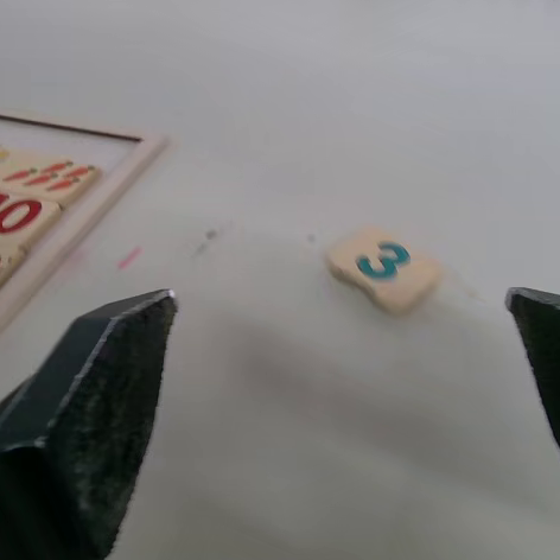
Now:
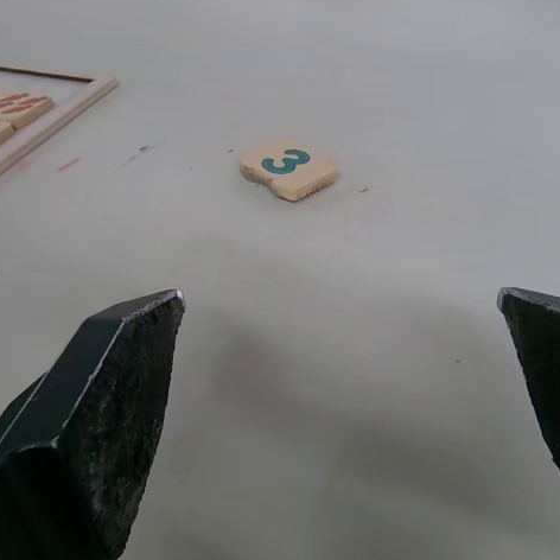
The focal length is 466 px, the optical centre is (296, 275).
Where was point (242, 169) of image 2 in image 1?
[333, 269]
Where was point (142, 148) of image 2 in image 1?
[210, 234]
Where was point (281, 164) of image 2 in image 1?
[380, 266]
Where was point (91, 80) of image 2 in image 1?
[140, 139]
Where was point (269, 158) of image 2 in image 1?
[364, 256]
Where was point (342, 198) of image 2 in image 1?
[454, 310]
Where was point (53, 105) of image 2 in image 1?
[101, 175]
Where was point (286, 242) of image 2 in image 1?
[404, 378]
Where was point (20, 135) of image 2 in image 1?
[70, 220]
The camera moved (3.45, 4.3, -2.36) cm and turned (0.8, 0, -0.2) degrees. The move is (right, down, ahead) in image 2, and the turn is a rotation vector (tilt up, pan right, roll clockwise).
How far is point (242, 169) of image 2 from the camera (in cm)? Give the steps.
In image 1: (333, 269)
Lens distortion: small
With the camera's turn undone = (333, 269) rotated by (-0.8, 0, 0.2) degrees = (333, 276)
Disparity in y = 276 - 169 = 107 px
Pixels from centre = 276 - 275 = 1 px
Depth = (focal length * move down - pixels from centre * move ahead) / disparity = (466 * 4.3 - 1 * (-2.36)) / 107 = (2003.8 - (-2.36)) / 107 = 2006.16 / 107 = 18.7 cm
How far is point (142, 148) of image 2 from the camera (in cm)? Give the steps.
In image 1: (210, 234)
Lens distortion: small
With the camera's turn undone = (210, 234) rotated by (-0.8, 0, 0.2) degrees = (210, 240)
Disparity in y = 240 - 148 = 92 px
Pixels from centre = 240 - 275 = -35 px
Depth = (focal length * move down - pixels from centre * move ahead) / disparity = (466 * 4.3 - (-35) * (-2.36)) / 92 = (2003.8 - 82.6) / 92 = 1921.2 / 92 = 20.9 cm
